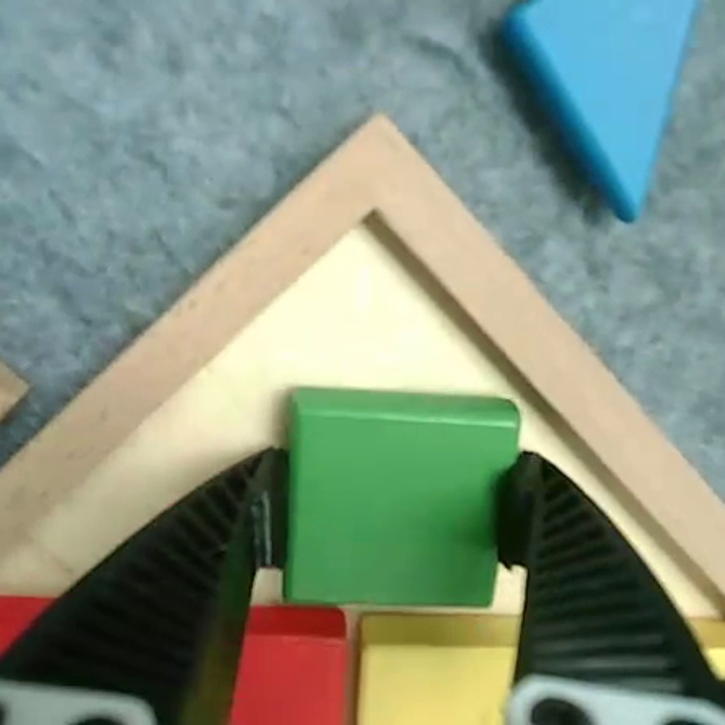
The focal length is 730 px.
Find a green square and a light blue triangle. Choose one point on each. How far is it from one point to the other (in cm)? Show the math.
Green square: at (404, 434), depth ≈ 11.1 cm
Light blue triangle: at (618, 65), depth ≈ 9.9 cm
Difference across the image ≈ 5.8 cm
Depth difference = 11.1 − 9.9 = 1.2 cm
Total distance = √(difference across the image² + depth difference²) = √(5.8² + 1.2²) = 5.9 cm
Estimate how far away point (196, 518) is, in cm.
10.2
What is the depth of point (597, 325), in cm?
11.9
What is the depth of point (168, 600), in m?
0.09
